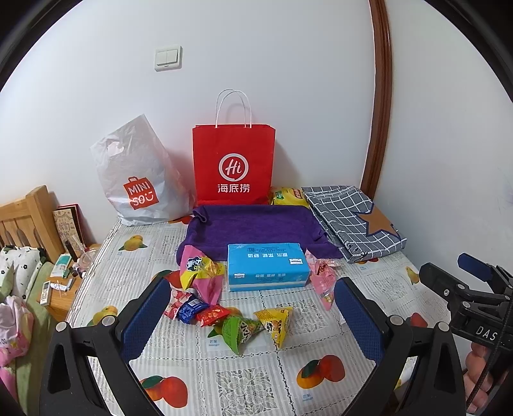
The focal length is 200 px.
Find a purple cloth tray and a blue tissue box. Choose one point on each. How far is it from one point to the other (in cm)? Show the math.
Purple cloth tray: pixel (216, 227), depth ~ 55.2 cm
Blue tissue box: pixel (278, 265), depth ~ 36.2 cm
Difference in the image plane ~ 16.4 cm
Depth difference = 55.2 - 36.2 = 19.0 cm
Straight-line distance = sqrt(difference in the image plane**2 + depth difference**2) = sqrt(16.4**2 + 19.0**2) = 25.1 cm
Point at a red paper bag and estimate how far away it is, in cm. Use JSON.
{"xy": [234, 156], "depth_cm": 53.1}
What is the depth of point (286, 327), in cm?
28.9
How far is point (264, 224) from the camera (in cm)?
57.9
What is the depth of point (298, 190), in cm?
70.2
